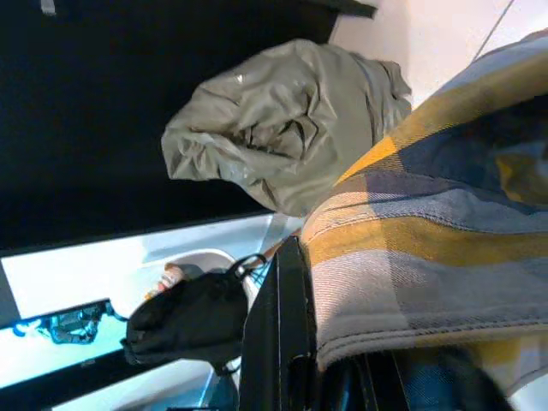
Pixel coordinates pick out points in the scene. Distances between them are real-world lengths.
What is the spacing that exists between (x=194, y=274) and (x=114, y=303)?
25.7 cm

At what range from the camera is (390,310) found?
67 mm

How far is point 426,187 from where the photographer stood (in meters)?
0.10

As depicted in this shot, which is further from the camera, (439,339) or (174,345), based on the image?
(174,345)

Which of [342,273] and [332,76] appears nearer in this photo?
[342,273]

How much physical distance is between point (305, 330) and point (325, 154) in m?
0.83

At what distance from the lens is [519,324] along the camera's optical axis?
69mm

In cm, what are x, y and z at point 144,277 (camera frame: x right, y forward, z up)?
(-39.9, 106.0, -24.3)

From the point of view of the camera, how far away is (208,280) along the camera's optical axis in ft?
3.50

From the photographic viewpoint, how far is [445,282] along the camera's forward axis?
2.93 inches

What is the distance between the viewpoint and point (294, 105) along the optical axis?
79.5 centimetres

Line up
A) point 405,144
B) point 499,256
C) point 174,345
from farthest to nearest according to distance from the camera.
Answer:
1. point 174,345
2. point 405,144
3. point 499,256

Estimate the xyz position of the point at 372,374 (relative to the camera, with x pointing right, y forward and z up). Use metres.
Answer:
(0.017, 0.061, -0.031)

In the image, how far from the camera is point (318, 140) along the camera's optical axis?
85.8 centimetres

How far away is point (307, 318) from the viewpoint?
0.07 m

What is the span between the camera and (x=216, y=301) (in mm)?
1006

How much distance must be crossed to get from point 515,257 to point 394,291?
0.04m

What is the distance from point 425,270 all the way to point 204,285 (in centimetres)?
103.6

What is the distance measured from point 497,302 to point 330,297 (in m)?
0.04

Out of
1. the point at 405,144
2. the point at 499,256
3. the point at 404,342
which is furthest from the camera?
the point at 405,144

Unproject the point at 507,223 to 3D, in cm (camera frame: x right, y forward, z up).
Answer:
(6.6, 9.7, -0.7)

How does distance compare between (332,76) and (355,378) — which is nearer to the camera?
(355,378)

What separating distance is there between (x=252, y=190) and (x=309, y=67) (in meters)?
0.39
